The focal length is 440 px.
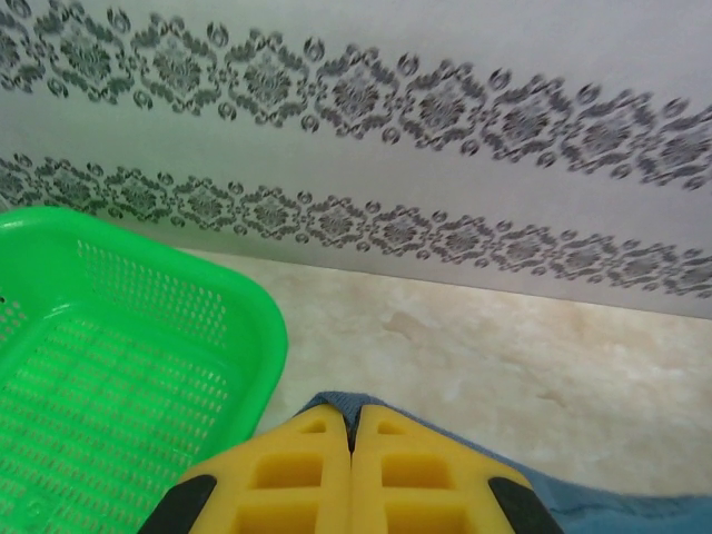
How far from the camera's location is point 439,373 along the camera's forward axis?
409 millimetres

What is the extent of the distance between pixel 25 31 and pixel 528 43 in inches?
12.32

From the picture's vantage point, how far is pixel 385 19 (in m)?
0.253

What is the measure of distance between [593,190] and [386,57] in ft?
0.658

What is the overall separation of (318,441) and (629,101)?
0.314 metres

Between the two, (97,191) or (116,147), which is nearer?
(116,147)

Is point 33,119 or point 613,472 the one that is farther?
point 613,472

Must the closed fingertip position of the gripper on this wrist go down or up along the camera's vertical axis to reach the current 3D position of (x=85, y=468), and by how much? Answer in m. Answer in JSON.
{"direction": "down", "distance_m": 0.115}

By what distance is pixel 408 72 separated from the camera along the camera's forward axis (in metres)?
0.279

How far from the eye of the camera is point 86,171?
0.372 m

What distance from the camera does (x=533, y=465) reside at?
372 millimetres

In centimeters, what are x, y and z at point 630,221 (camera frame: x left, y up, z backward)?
(-24.2, 4.2, -37.3)

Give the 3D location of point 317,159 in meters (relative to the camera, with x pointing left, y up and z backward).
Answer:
(0.024, 0.087, -0.344)

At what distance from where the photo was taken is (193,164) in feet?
1.172

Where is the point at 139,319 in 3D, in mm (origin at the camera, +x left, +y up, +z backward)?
(186, -44, -387)

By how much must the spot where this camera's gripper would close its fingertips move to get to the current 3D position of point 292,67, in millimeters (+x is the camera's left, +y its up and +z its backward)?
(37, 166, -188)

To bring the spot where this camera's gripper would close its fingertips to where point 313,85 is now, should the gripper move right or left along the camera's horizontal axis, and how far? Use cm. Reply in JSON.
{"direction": "left", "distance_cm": 2.4}

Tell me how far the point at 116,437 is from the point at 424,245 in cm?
30.9

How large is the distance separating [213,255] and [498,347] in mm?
303

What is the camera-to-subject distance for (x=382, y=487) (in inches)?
2.42

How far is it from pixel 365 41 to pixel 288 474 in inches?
10.23

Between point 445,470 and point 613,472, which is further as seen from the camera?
point 613,472

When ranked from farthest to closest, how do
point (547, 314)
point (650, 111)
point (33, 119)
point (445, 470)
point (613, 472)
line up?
point (547, 314)
point (613, 472)
point (33, 119)
point (650, 111)
point (445, 470)

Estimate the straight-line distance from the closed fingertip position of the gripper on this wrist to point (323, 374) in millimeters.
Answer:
309

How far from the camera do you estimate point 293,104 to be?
0.304 metres

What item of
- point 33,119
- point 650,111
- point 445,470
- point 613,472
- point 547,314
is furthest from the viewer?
point 547,314

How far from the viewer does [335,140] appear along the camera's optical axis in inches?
12.89
